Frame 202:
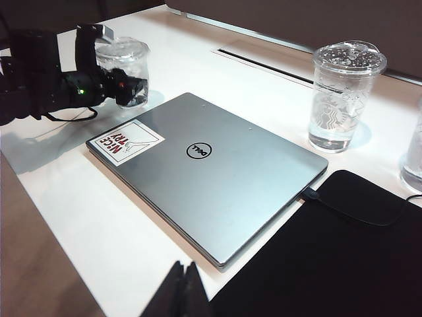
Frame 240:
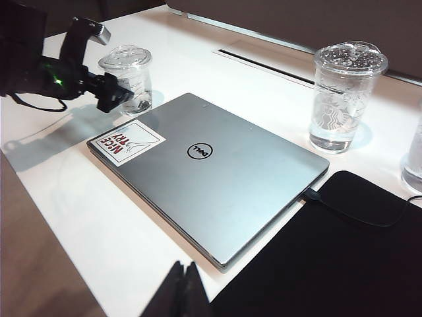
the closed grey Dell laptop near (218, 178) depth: 0.43 m
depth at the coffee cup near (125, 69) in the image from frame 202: 0.52 m
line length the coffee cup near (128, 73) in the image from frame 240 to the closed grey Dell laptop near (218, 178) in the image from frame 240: 0.26 m
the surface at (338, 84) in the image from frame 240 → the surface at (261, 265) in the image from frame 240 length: 0.26 m
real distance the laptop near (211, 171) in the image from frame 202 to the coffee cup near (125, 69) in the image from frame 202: 0.24 m
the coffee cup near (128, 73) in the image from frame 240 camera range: 0.53 m
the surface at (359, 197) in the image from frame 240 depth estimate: 0.41 m
